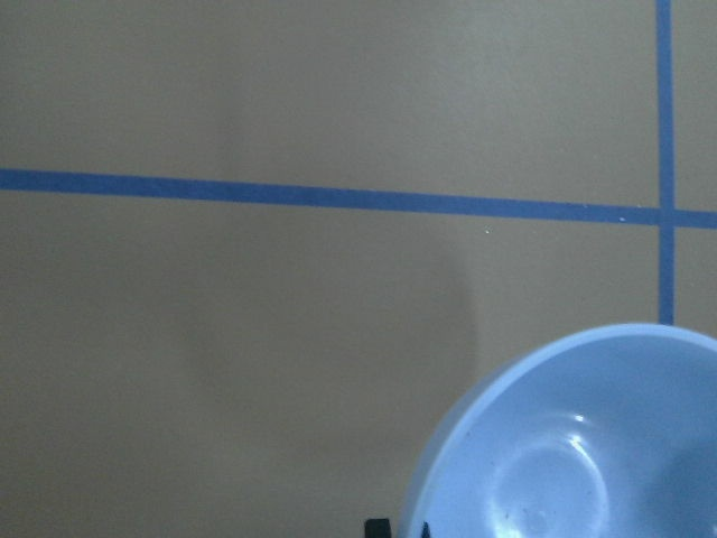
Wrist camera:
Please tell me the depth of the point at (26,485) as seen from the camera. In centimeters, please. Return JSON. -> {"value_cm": 23.9}
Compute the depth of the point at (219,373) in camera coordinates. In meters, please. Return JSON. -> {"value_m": 0.252}
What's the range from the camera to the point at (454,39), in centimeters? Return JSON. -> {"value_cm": 27.6}
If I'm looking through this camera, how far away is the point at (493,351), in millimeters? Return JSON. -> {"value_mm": 274}
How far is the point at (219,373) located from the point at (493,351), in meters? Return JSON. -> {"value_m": 0.141}
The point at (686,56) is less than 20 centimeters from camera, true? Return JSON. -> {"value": false}
